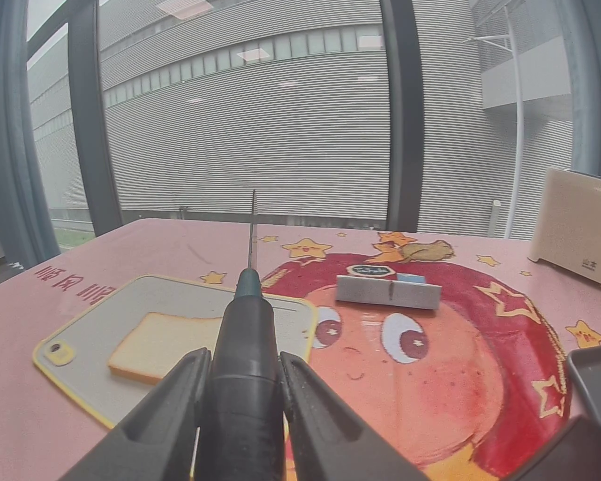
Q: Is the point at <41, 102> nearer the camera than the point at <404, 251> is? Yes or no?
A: No.
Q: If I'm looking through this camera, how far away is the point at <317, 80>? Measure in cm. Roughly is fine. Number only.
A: 76
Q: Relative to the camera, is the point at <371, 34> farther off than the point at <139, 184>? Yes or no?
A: No.
